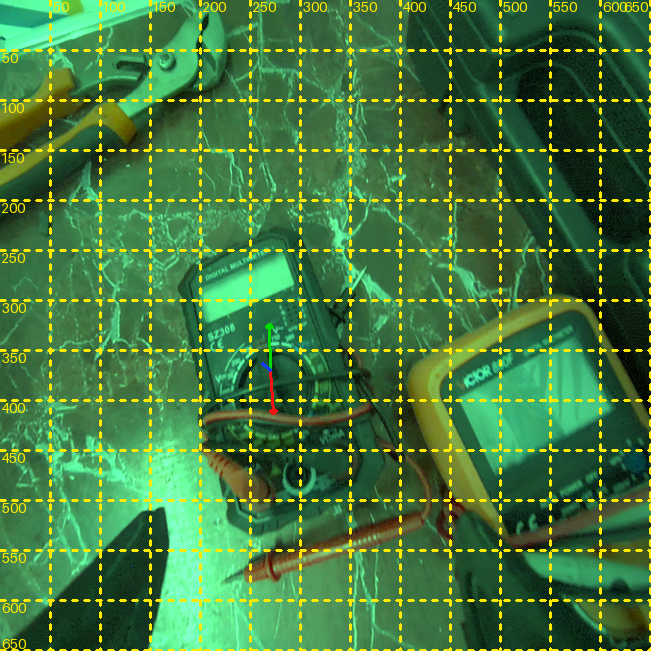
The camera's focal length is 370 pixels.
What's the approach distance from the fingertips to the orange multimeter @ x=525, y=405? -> 53 mm
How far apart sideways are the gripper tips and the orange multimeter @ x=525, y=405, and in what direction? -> right 86 mm
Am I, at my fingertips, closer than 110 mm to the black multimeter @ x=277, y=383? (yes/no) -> yes
